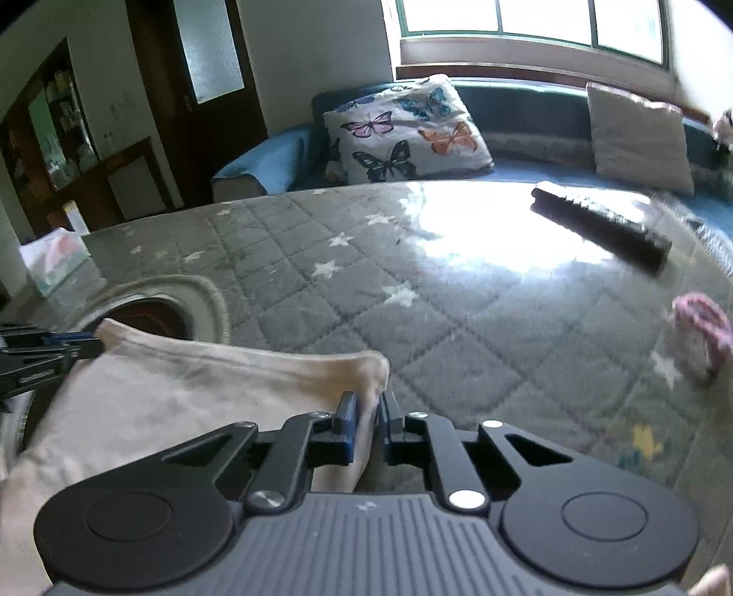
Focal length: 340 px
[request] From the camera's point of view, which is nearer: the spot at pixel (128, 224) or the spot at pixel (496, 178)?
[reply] spot at pixel (128, 224)
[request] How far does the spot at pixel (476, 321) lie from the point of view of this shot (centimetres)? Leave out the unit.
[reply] 21.5
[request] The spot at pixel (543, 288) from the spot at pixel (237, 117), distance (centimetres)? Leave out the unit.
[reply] 228.7
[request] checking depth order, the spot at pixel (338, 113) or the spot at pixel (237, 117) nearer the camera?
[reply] spot at pixel (338, 113)
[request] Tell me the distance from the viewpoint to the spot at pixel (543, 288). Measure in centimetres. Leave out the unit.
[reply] 22.9
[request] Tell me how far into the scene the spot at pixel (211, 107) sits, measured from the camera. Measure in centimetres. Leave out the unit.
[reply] 184.4
